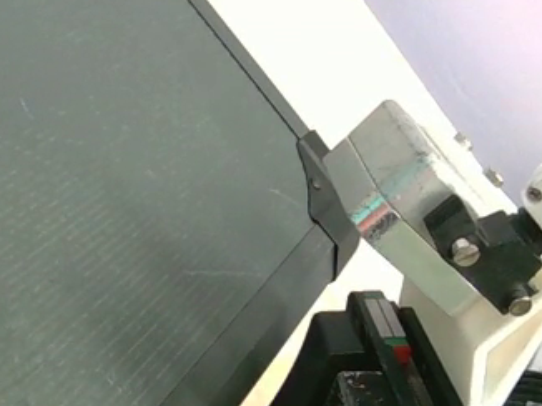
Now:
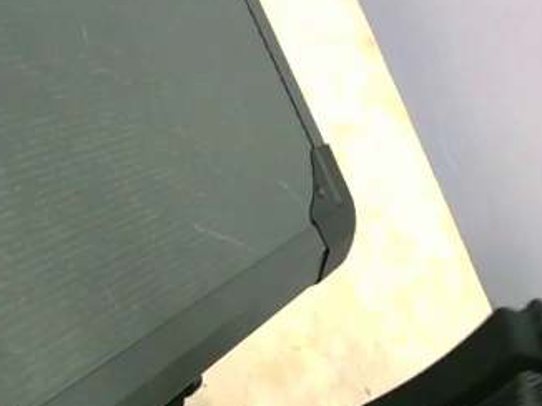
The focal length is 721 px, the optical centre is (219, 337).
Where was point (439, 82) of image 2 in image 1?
[439, 17]
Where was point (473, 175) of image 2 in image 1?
[494, 108]
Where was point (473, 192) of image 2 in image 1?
[498, 126]
